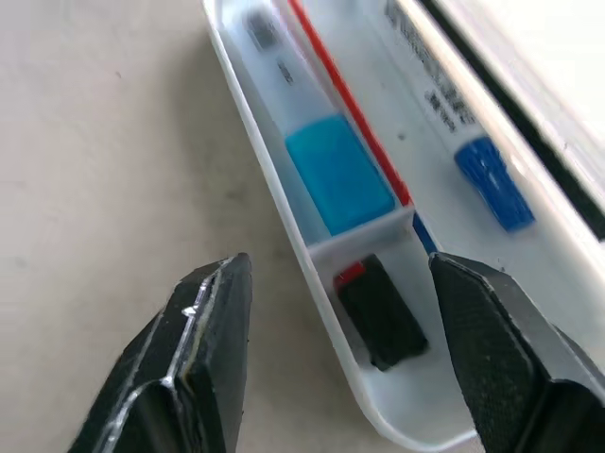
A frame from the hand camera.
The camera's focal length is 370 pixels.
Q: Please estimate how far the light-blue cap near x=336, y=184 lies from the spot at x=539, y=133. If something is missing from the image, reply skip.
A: 62mm.
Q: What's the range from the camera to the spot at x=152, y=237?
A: 146mm.
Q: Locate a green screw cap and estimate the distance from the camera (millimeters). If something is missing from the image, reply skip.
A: skip
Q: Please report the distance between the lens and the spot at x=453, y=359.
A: 88mm.
